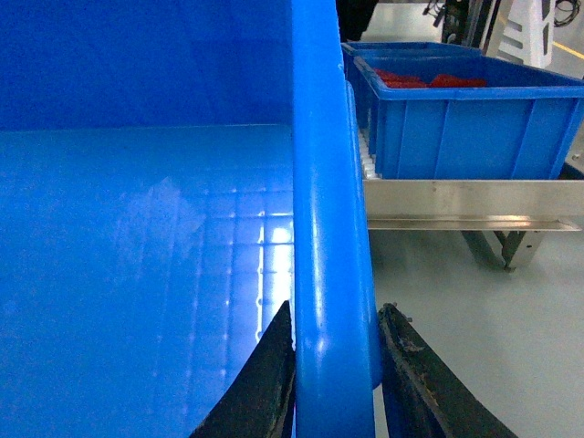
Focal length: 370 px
(1) Quick one: depth of the surface at (395, 148) (centimetres)?
Solution: 65.8 cm.
(2) From the camera, how far is the surface at (187, 397) (centimetres)?
Solution: 21.6 cm.
(3) Quick sanity check: the surface at (70, 119) more than 16 cm out from the camera?
Solution: Yep.
(4) For this image, is the surface at (306, 143) less than 20 cm away from the camera?
Solution: Yep.
(5) Which is closest to the camera between the surface at (29, 347) and the surface at (440, 195)?
Solution: The surface at (29, 347).
(6) does the surface at (282, 172) exceed 20 cm in distance from the camera
Solution: Yep.
(7) Any idea how far the surface at (29, 347) is from the surface at (187, 397) (centimetres)?
Solution: 10.9 cm.
